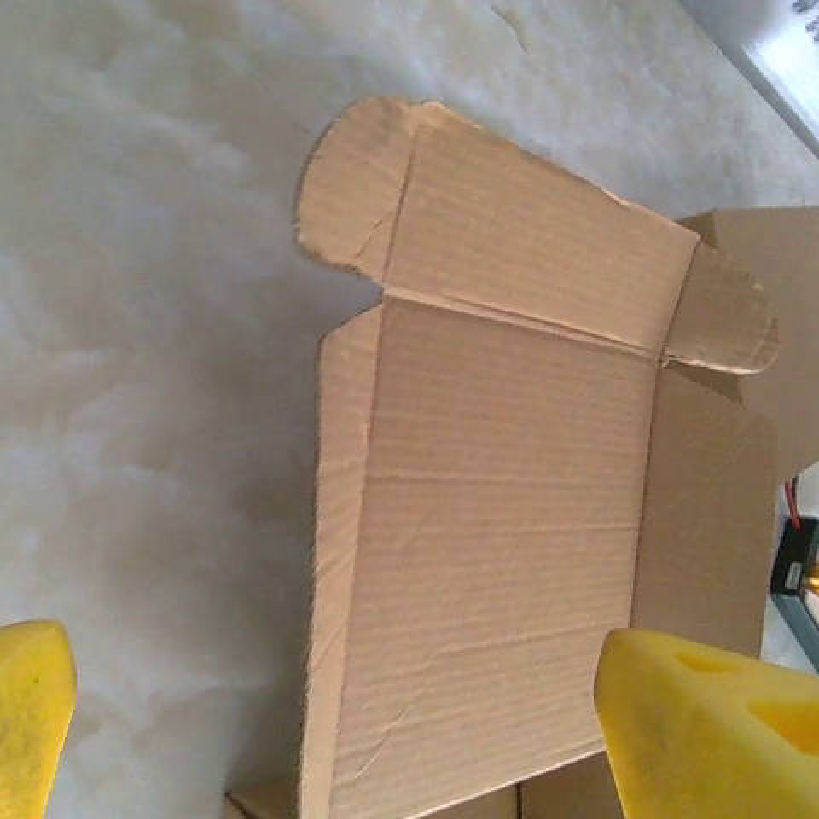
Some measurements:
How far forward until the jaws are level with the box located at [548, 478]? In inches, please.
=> 4.7 inches
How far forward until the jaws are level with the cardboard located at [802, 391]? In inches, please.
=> 11.3 inches
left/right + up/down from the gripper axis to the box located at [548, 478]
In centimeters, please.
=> 7.0 centimeters to the right, then 4.3 centimeters down
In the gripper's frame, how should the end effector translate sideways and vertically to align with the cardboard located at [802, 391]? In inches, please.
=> 10.7 inches to the right, then 3.4 inches down
